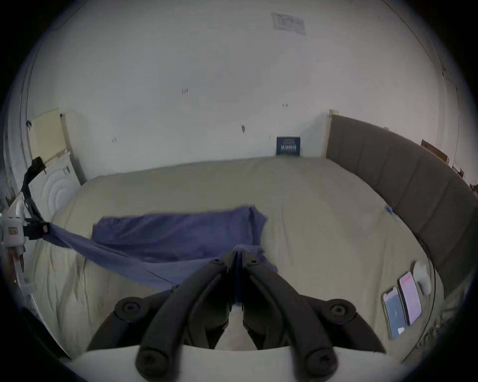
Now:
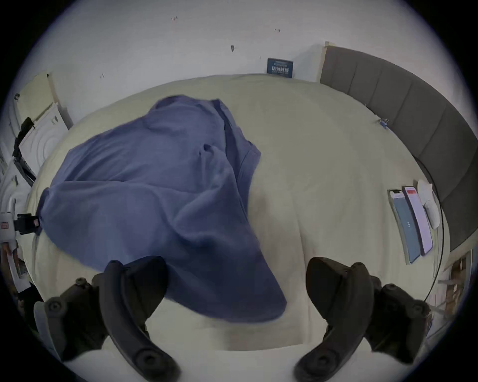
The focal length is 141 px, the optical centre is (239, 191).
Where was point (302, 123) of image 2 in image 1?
[320, 255]
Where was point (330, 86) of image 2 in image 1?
[337, 162]
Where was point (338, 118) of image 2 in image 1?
[350, 229]
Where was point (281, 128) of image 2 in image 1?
[303, 269]
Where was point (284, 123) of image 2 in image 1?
[305, 261]
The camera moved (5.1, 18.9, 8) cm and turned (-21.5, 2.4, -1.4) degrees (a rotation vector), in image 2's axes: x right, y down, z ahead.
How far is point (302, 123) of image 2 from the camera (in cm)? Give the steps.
In image 1: (320, 255)
Lens distortion: too large to triangulate
Depth ≈ 25.8 cm
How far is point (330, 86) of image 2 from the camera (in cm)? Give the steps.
In image 1: (337, 162)
Lens distortion: too large to triangulate
Depth ≈ 55.3 cm
